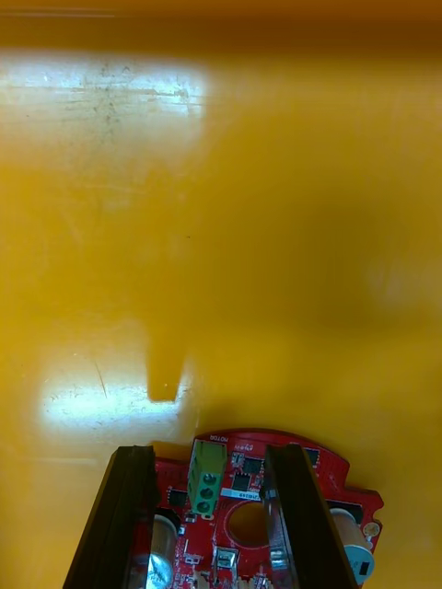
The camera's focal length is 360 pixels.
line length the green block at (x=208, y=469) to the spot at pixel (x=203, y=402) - 2.0 centimetres
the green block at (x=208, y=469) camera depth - 11.2 centimetres
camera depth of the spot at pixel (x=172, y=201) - 9.4 centimetres
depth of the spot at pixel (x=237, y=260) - 9.9 centimetres
